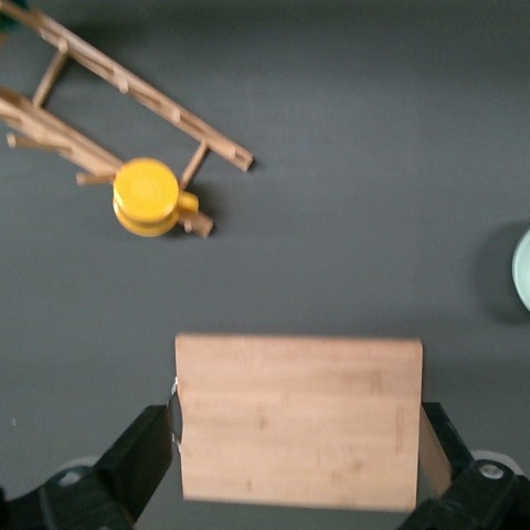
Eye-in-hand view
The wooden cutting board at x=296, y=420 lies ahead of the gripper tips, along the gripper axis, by 16 inches.
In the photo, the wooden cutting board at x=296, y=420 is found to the left of the gripper.
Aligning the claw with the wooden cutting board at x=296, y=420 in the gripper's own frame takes 1 inch to the left and 7 inches down.
